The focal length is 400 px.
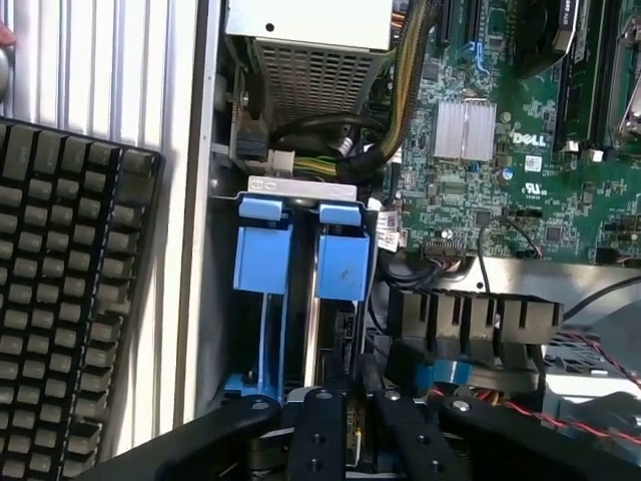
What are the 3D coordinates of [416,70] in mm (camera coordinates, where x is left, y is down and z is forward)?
(-53, -97, 218)

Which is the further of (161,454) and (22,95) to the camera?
(22,95)

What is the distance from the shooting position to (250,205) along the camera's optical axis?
0.157 metres

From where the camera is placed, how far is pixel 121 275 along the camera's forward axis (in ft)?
0.934

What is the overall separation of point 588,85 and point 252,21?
0.255 metres

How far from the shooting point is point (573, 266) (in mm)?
324

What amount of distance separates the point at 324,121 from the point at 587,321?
0.281 m

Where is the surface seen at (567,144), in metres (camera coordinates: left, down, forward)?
(-0.184, -0.075, 0.290)

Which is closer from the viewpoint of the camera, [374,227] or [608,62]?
[374,227]

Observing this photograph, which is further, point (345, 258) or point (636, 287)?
point (636, 287)

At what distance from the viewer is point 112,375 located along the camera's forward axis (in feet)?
0.990

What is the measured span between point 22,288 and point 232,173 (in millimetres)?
210

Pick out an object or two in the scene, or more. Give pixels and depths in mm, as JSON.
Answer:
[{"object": "finned silver heatsink", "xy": [466, 130], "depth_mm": 294}, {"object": "disk", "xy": [339, 276], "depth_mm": 166}, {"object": "black perforated panel", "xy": [60, 302], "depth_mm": 289}, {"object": "green motherboard", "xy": [502, 199], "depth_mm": 307}]

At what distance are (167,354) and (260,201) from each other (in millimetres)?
220

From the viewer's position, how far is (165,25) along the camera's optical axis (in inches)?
12.21

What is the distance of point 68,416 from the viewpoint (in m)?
0.293

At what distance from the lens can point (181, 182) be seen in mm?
317

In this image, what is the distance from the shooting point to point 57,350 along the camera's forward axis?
29.1 centimetres
